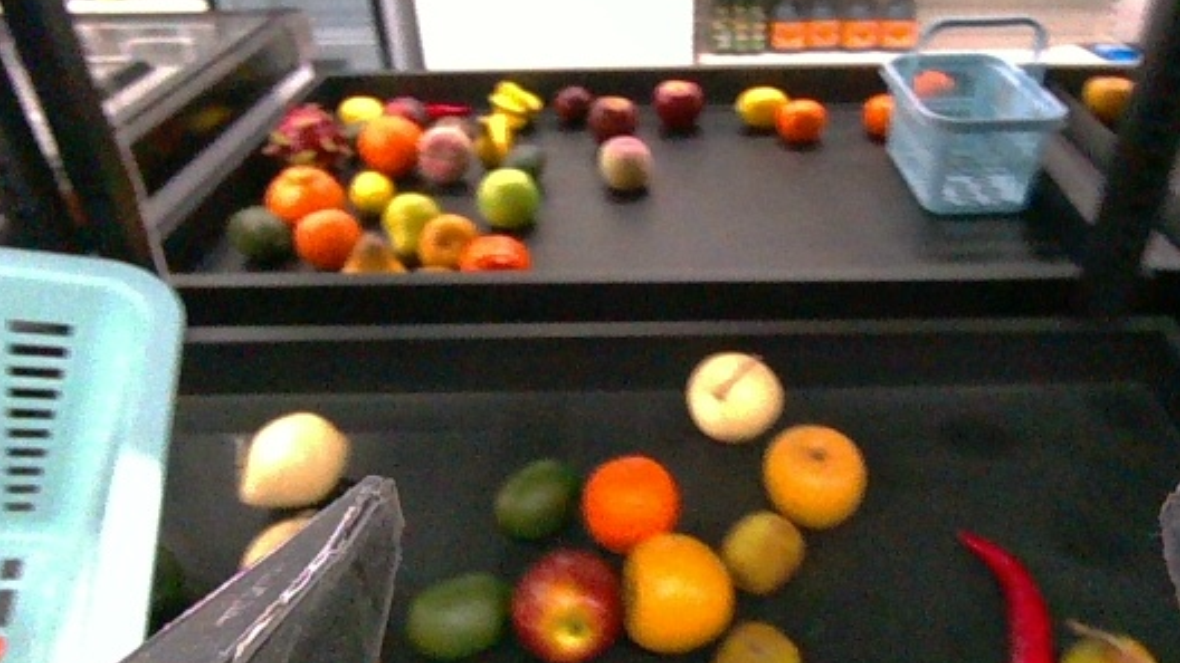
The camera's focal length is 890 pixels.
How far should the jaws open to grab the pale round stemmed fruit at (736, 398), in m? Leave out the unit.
0.100
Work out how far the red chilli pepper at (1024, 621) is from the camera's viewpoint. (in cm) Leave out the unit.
70.6
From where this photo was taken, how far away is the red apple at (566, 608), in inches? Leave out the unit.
26.3
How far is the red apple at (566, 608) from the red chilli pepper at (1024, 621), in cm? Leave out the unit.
36.2
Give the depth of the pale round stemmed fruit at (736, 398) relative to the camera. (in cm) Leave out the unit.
90.5
